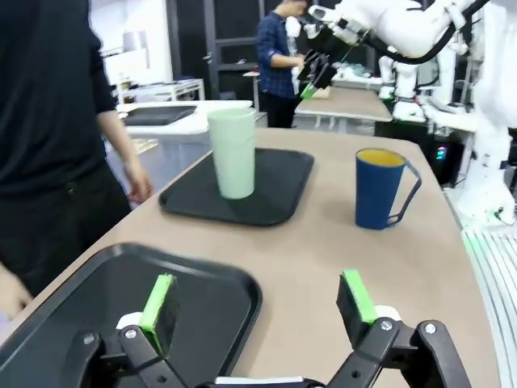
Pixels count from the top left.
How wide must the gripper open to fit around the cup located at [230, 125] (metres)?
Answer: 0.076 m
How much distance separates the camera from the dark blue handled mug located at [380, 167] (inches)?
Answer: 15.3 in
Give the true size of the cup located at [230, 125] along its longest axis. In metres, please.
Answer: 0.170 m
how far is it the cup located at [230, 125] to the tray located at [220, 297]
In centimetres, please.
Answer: 27.5 cm
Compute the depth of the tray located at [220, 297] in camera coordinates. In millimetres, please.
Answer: 340 mm
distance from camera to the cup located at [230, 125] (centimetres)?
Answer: 47.4 cm
